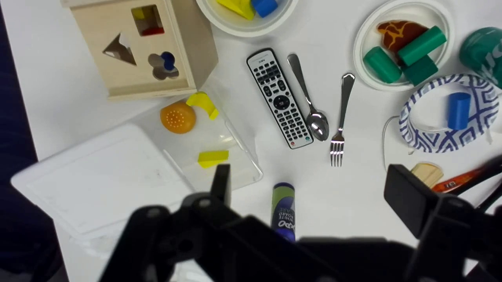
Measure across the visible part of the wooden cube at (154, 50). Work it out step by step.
True size ≈ 18.8 cm
Edge pixels: (90, 50), (215, 50)
Apparent size = 215 - 90 = 125 px
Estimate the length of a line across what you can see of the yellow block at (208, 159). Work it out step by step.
True size ≈ 6.5 cm
Edge pixels: (198, 160), (227, 159)
Apparent size = √((227 - 198)² + (160 - 159)²) = 29 px
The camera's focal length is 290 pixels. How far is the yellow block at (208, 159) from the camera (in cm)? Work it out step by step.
Distance from the camera = focal length × true size / apparent size = 290 × 6.5 / 29 = 65.0 cm
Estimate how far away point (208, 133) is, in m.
0.61
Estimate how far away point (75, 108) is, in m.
0.61
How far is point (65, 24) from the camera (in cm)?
51.3
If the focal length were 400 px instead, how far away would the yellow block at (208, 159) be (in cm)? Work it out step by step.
Distance from the camera = focal length × true size / apparent size = 400 × 6.5 / 29 = 89.7 cm
